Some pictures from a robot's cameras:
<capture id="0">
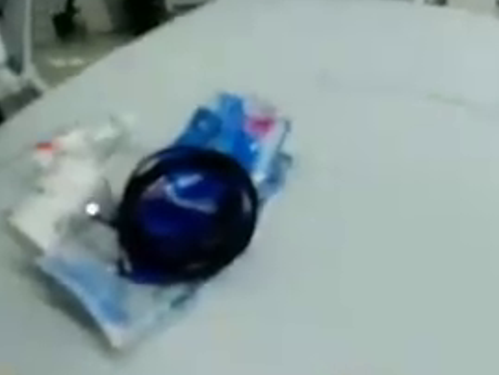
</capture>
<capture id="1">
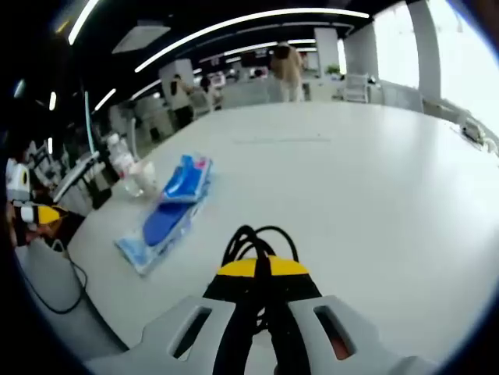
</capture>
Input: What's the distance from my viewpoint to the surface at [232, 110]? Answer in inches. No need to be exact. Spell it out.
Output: forty inches
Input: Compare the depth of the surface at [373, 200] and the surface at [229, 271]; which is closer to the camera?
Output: the surface at [229, 271]
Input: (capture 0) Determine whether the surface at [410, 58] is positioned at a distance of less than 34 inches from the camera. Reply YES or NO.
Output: YES
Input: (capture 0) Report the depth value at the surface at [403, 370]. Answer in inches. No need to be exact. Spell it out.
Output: eight inches
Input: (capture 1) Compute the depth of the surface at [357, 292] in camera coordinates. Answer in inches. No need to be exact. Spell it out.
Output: five inches
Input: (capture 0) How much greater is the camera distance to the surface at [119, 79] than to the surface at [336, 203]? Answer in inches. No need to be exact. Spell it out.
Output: twelve inches
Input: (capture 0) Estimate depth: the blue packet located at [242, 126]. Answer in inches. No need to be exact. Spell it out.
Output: fourteen inches
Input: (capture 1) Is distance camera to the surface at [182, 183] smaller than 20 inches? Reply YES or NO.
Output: YES
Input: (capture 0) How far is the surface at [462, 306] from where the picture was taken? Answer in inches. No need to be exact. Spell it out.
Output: nine inches
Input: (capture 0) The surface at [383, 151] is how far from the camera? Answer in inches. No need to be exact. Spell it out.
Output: fifteen inches
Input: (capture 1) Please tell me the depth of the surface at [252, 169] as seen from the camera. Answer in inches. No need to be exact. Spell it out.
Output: fourteen inches
